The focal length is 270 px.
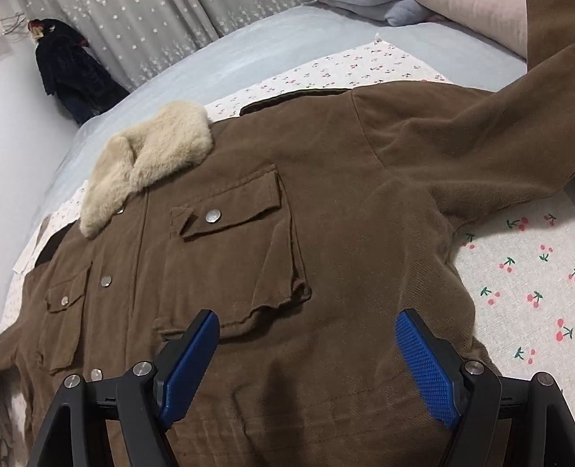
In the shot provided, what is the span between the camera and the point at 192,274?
199 mm

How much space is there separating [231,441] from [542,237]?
23.2cm

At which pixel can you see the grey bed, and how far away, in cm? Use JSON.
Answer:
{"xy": [262, 44], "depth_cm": 63.7}

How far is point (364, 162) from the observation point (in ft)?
0.643

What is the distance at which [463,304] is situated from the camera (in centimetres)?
11.3

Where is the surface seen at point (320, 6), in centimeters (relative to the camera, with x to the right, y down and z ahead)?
(10.8, -88.2, 79.5)

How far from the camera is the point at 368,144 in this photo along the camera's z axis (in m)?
0.203

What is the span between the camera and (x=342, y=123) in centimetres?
22.3

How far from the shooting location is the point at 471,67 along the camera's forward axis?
26.8cm

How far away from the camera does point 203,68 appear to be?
707 millimetres

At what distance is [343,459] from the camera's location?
0.319ft

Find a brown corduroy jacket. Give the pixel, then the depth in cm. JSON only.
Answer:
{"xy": [329, 204], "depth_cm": 18.8}

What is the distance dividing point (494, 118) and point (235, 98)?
39.8 centimetres

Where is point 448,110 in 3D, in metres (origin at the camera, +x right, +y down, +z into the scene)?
(0.146, -0.115, 0.205)

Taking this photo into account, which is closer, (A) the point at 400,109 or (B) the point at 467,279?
(B) the point at 467,279

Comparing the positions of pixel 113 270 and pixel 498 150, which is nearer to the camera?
pixel 498 150

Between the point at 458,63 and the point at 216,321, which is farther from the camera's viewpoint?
the point at 458,63

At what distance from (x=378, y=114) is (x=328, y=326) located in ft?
0.591

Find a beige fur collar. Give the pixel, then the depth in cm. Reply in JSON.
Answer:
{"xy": [146, 163], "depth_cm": 30.7}

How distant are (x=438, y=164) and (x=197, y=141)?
247 millimetres

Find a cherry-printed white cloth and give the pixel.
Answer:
[563, 309]
